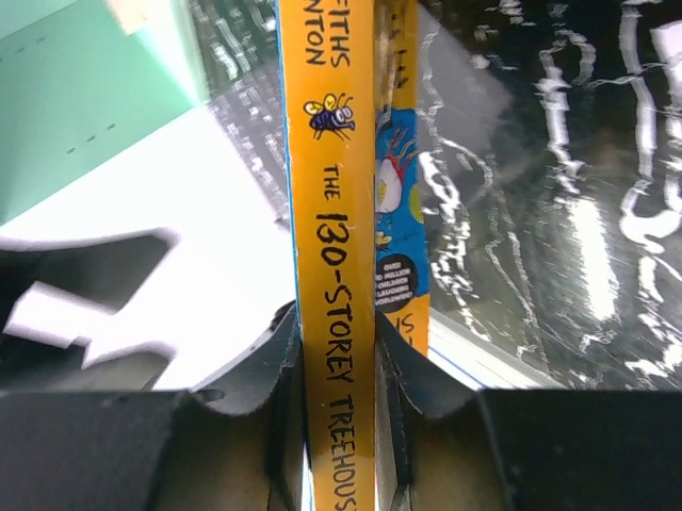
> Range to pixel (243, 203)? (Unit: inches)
The camera is 33.6 in from pixel (243, 203).
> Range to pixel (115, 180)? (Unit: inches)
The camera is 28.5 in from pixel (115, 180).
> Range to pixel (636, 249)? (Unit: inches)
The camera is 7.3 in from pixel (636, 249).
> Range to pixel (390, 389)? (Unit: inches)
The camera is 3.2 in from pixel (390, 389).
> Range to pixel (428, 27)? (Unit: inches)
The camera is 7.8 in from pixel (428, 27).
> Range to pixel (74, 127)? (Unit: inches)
The camera is 23.0 in from pixel (74, 127).
